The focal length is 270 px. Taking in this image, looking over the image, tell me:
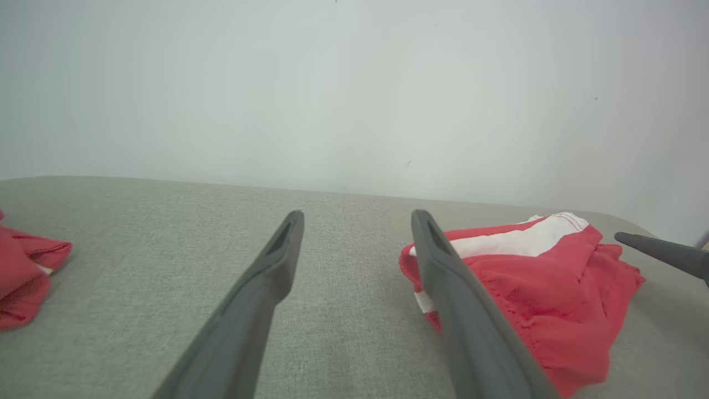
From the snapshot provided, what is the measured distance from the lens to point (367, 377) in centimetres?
16.2

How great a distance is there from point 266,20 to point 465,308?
1.539 ft

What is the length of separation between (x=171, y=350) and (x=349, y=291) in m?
0.12

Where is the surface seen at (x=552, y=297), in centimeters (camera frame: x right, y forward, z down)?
(13.4, 17.5, 5.8)

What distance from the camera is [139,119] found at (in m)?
0.42

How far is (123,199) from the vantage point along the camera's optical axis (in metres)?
0.28

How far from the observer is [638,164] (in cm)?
66.0

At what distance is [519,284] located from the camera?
17.0 centimetres

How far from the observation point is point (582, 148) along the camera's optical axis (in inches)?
23.82

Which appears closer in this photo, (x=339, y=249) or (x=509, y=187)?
(x=339, y=249)

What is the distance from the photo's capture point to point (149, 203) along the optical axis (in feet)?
0.91

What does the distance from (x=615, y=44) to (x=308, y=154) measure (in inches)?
25.37

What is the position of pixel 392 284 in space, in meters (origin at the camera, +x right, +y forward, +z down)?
(0.034, 0.231, 0.062)

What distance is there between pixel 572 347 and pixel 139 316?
10.45 inches

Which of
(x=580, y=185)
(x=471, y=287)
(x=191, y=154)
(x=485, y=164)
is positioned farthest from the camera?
(x=580, y=185)

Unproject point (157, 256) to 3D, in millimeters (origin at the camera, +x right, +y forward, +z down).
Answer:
(-158, 214, 36)

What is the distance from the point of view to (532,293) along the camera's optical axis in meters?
0.17

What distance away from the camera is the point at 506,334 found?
0.06 meters

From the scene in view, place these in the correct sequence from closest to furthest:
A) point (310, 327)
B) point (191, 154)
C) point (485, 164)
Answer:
point (310, 327) → point (191, 154) → point (485, 164)

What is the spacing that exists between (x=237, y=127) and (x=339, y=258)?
331mm

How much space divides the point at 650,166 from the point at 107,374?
3.574 ft

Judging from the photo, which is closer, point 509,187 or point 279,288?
point 279,288

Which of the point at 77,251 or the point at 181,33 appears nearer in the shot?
the point at 77,251
